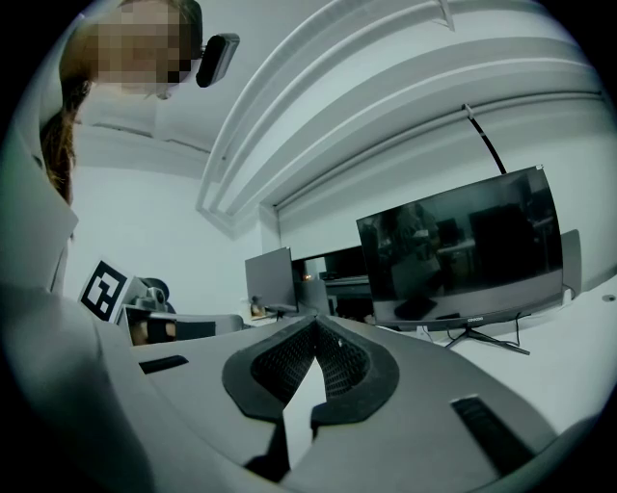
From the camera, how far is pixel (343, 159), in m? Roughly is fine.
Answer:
Approximately 0.91 m.
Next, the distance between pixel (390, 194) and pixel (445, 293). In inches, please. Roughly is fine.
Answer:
About 25 in.
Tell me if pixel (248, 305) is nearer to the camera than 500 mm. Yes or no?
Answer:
No
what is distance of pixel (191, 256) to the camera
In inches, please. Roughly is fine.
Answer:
Depth: 55 in.
